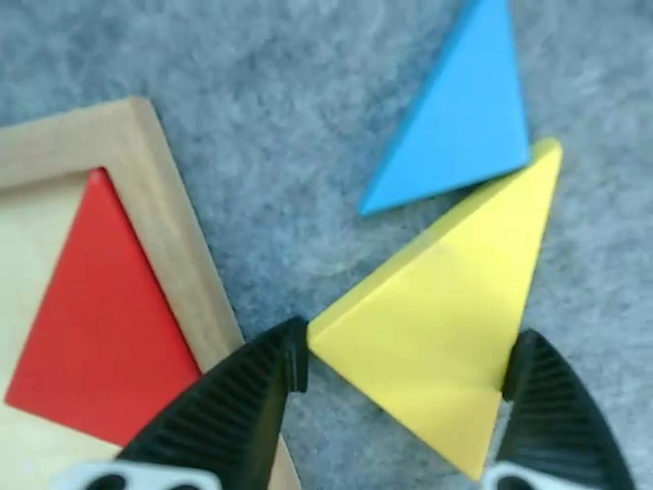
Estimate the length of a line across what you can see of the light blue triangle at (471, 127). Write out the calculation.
Actual span ≈ 2.4 cm
Edges: (417, 98), (529, 158)
Apparent span = sqrt((529 - 417)^2 + (158 - 98)^2) = 127 px
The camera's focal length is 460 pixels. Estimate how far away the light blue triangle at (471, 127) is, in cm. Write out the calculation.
Depth = focal length * actual span / apparent span = 460 * 2.4 / 127 = 8.7 cm
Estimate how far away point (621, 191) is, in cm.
10.0
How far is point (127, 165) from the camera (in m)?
0.086
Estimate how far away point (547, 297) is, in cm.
11.2
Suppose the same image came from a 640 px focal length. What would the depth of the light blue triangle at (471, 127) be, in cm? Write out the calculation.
Depth = focal length * actual span / apparent span = 640 * 2.4 / 127 = 12.1 cm
